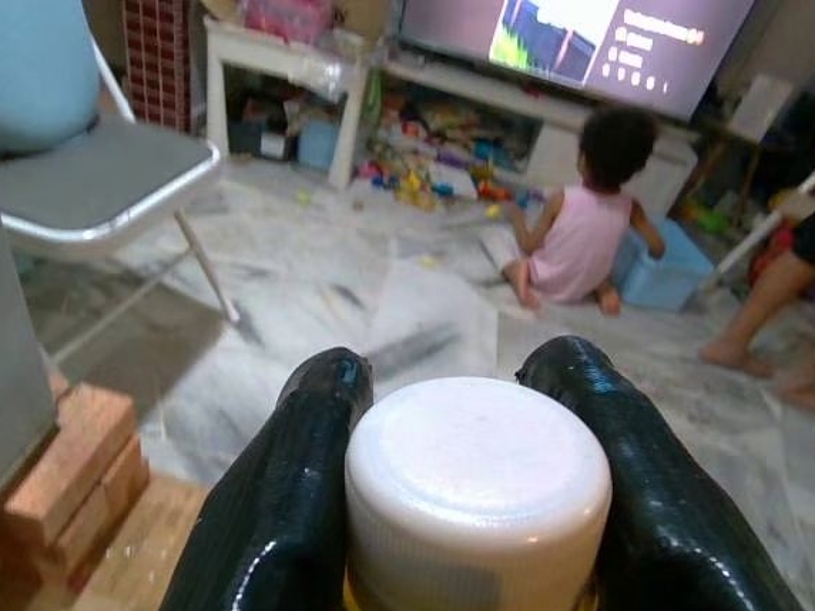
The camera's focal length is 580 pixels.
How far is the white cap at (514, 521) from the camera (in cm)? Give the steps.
True size ≈ 2.7 cm
Endpoints: (351, 521), (604, 521)
Apparent size = 604 − 351 = 253 px
Distance = focal length × true size / apparent size = 580 × 2.7 / 253 = 6.2 cm
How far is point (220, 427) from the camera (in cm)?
106.1
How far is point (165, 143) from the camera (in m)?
1.00
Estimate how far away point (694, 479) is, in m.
0.06
